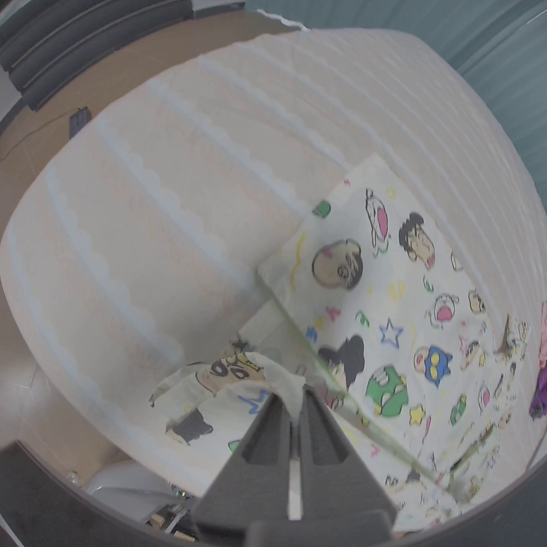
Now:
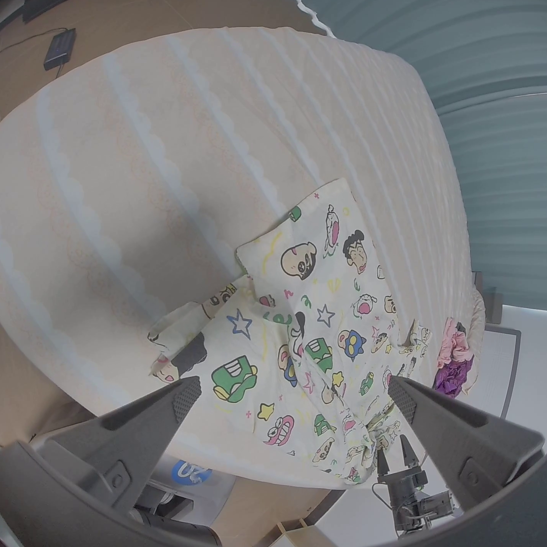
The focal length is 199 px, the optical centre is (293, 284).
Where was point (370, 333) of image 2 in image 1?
[456, 345]
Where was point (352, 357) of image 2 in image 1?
[436, 381]
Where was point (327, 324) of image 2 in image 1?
[396, 345]
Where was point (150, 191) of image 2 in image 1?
[150, 225]
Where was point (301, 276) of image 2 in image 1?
[346, 286]
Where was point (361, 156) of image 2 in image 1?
[391, 128]
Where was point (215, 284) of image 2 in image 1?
[236, 316]
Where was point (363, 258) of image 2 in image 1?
[429, 247]
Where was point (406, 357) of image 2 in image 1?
[504, 365]
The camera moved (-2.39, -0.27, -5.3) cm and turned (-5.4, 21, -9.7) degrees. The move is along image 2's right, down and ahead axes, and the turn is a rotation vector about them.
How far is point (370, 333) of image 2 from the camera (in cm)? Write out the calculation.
In image 1: (456, 345)
Lens distortion: too large to triangulate
Depth ≈ 30.6 cm
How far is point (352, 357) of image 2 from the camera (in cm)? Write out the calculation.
In image 1: (436, 381)
Lens distortion: too large to triangulate
Depth ≈ 27.9 cm
